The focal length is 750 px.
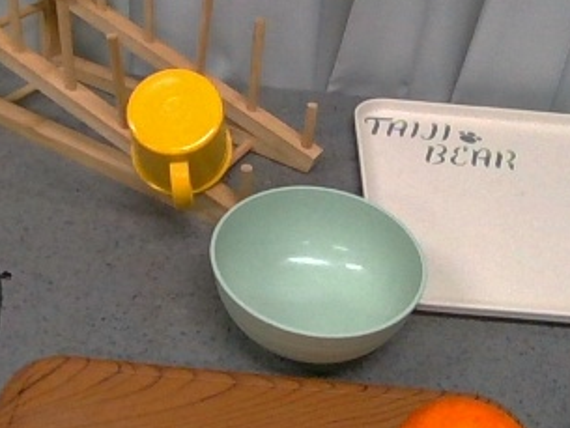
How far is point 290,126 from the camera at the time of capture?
2.317ft

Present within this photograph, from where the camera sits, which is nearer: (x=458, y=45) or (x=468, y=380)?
(x=468, y=380)

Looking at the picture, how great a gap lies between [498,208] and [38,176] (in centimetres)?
38.3

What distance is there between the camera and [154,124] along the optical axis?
1.647 ft

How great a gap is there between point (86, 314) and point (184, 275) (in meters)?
0.074

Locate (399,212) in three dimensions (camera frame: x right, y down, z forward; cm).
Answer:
(9.2, -0.3, 61.7)

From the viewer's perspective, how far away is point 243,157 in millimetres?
657

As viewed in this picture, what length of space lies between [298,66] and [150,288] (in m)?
0.318

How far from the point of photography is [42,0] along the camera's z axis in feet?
2.221

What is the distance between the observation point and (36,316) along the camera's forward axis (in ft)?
1.605

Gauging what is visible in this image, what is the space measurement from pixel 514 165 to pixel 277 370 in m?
0.333

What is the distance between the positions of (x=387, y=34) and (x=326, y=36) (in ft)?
0.202

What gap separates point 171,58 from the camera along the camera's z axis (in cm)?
66.5

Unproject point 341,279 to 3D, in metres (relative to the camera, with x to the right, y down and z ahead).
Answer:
(0.038, 0.044, 0.528)

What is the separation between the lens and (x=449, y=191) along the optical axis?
0.646m

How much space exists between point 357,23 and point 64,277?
14.56 inches

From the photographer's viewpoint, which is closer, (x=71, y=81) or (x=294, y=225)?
(x=294, y=225)

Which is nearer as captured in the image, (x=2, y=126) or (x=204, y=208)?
(x=204, y=208)

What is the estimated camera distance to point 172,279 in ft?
1.737

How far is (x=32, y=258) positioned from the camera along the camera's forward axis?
53.0 cm

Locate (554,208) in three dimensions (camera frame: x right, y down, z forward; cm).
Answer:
(22.5, -0.6, 64.3)

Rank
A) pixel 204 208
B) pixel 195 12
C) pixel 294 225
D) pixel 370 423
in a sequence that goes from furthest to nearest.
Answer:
1. pixel 195 12
2. pixel 204 208
3. pixel 294 225
4. pixel 370 423

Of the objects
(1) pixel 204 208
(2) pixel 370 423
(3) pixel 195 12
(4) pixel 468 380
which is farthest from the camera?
(3) pixel 195 12
